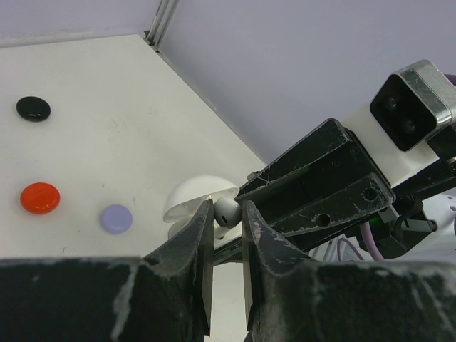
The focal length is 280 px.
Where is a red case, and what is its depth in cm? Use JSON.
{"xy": [40, 197], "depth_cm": 40.4}
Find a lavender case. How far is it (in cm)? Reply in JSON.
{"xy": [115, 218], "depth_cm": 45.0}
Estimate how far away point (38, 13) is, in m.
0.537
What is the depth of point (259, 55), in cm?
71.2
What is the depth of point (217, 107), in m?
0.845
